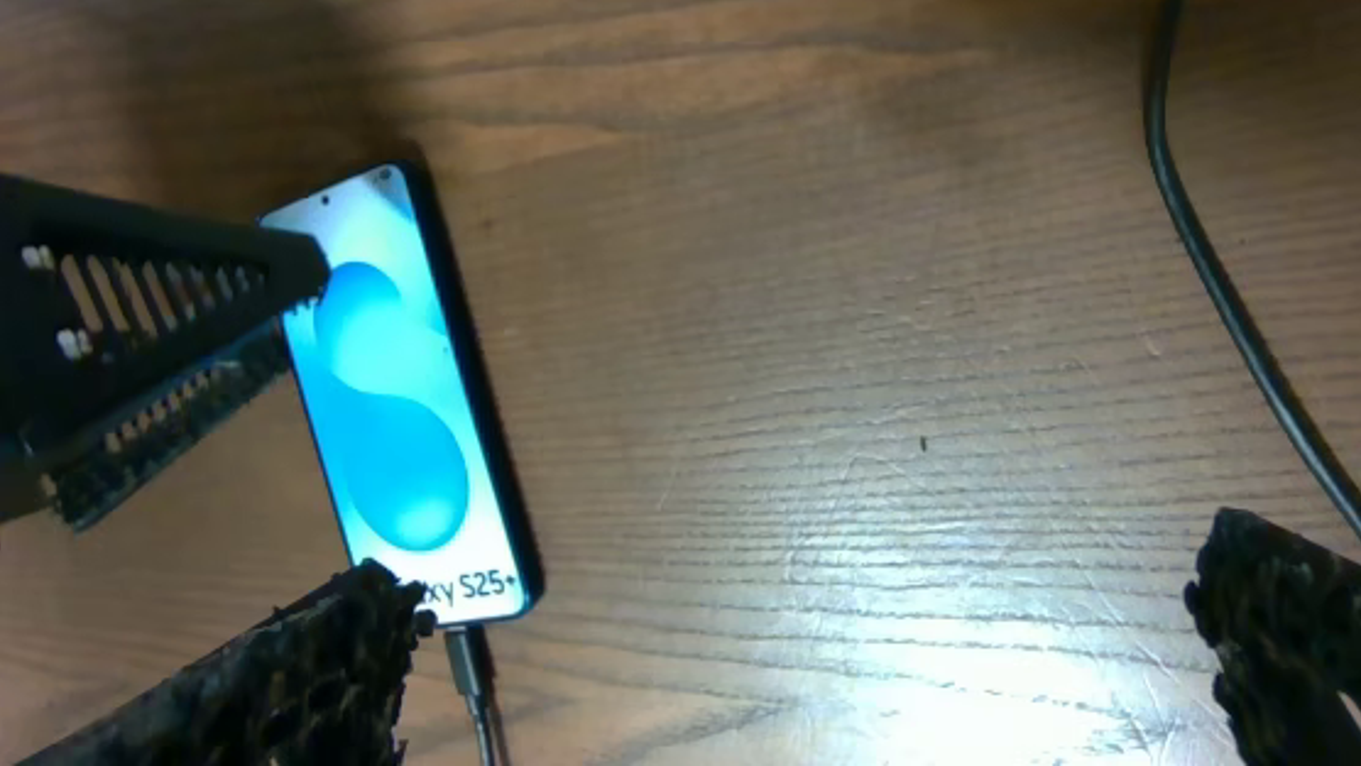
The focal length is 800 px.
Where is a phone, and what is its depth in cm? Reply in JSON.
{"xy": [383, 348], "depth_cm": 26.7}
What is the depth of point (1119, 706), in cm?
21.1
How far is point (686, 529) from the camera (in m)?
0.247
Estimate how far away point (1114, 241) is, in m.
0.199
